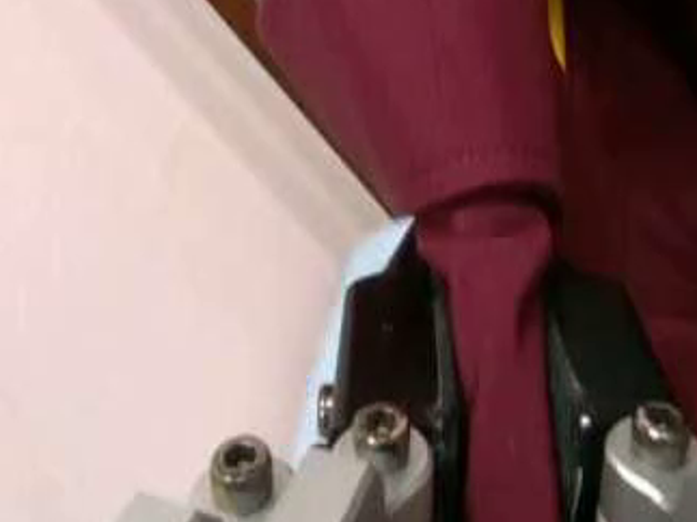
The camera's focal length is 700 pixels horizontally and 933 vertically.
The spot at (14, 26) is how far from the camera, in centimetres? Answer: 65.5 cm
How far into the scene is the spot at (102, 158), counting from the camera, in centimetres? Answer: 66.4 cm
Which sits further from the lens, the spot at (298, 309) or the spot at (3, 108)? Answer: the spot at (298, 309)
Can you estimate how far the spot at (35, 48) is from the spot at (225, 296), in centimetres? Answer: 24.3 cm
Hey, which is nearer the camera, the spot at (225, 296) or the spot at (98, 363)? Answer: the spot at (98, 363)
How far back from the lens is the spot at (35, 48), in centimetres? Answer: 66.2 cm
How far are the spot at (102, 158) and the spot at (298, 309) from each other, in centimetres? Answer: 23.1 cm
